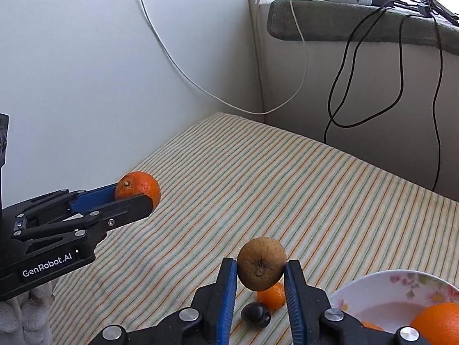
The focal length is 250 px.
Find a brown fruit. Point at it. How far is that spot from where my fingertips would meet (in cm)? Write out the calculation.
Where the fingertips would meet: at (259, 272), depth ≈ 12.9 cm
Brown fruit: at (261, 257), depth ≈ 11.8 cm
Forward = object depth - fingertip depth = 11.8 - 12.9 = -1.1 cm
Right of the fingertips ≈ 0.1 cm
Down from the fingertips ≈ -1.0 cm
Distance = √(forward² + right² + down²) = √((-1.1)² + 0.1² + (-1.0)²) = 1.5 cm
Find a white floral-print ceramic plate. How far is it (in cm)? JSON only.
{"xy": [389, 298], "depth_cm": 17.7}
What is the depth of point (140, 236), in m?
0.275
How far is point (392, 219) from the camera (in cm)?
25.0
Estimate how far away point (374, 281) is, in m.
0.180
